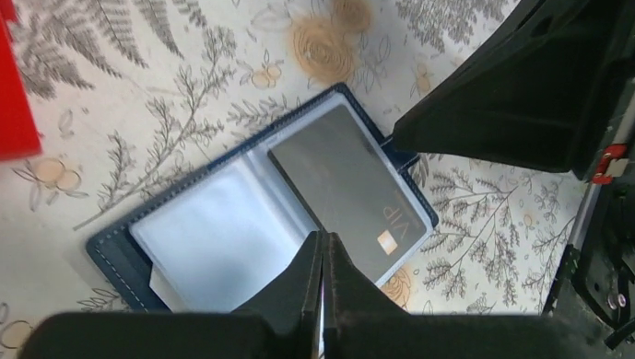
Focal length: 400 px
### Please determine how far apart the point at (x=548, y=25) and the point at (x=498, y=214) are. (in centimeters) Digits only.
15.6

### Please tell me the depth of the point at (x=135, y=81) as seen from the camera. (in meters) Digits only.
0.182

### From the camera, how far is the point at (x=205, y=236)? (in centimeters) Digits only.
16.7

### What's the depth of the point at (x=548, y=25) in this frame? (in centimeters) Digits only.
15.1

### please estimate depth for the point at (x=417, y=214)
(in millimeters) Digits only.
221

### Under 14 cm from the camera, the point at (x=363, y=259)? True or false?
false

